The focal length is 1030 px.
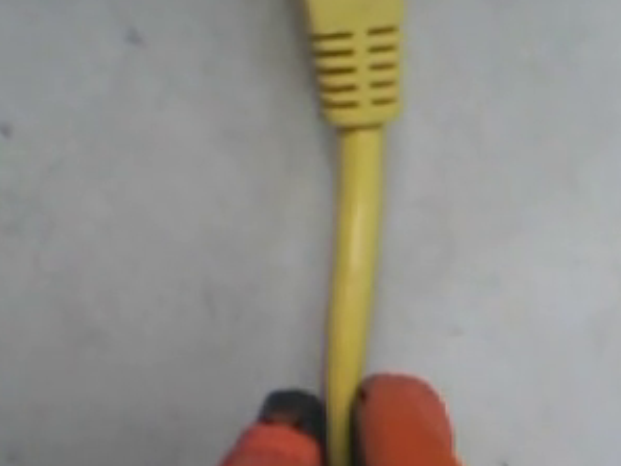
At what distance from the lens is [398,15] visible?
11.1 centimetres

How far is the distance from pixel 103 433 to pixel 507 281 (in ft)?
0.193

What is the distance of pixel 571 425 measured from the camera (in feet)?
0.516

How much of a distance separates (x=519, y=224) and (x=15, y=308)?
6.8cm

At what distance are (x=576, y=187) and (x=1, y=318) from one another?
7.9 cm

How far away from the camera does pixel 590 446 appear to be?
0.160 m

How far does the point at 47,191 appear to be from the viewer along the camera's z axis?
121mm

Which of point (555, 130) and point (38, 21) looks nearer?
point (38, 21)

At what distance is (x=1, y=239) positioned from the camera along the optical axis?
12.1cm

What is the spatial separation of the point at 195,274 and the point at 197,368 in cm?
1.3

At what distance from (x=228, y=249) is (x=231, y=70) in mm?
23

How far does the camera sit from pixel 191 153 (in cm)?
12.6

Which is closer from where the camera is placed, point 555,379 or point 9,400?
point 9,400

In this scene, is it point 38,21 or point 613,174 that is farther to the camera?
point 613,174

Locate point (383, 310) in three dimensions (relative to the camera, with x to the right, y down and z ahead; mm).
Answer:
(10, 11, 141)

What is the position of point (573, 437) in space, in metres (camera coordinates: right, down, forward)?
(0.040, 0.031, 0.158)

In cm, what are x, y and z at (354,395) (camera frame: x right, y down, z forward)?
(0.5, 1.8, 11.3)

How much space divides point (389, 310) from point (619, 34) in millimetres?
50

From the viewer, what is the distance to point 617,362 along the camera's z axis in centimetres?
15.7

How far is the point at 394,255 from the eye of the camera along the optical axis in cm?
13.9

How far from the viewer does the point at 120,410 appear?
0.132 m
